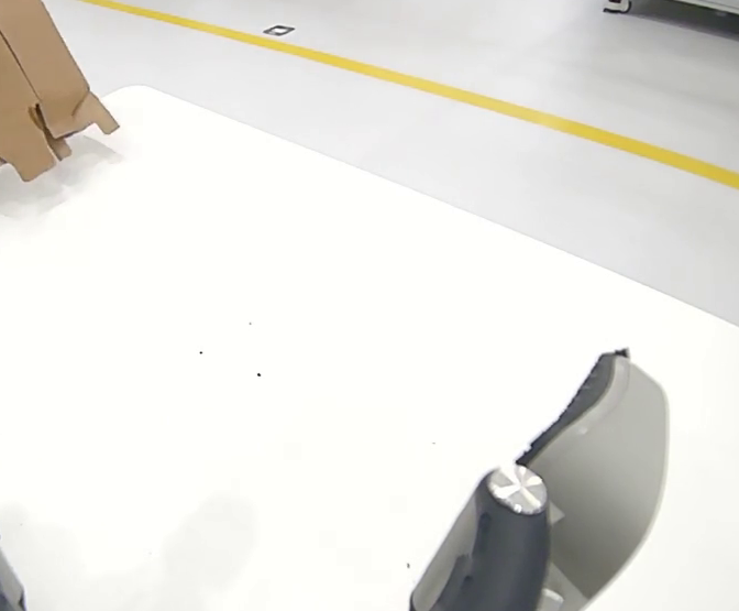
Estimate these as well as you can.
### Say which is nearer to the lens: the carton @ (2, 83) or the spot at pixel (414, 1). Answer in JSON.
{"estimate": "carton @ (2, 83)"}

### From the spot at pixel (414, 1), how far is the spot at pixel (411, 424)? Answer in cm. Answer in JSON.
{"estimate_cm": 300.2}

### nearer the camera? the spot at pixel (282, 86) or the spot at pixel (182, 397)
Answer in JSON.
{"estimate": "spot at pixel (182, 397)"}

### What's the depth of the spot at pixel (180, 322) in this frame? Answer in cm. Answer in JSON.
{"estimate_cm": 39.5}

